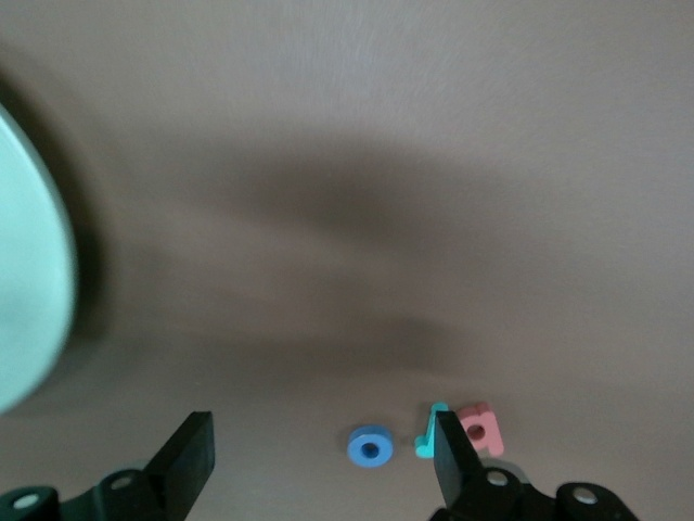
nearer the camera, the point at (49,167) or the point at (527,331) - The point at (49,167).
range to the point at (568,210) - 0.197m.
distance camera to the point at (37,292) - 0.199m.
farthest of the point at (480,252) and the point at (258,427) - The point at (258,427).
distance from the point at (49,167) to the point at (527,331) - 0.244m.
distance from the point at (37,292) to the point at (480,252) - 0.214m.
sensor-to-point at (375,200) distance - 0.195m.
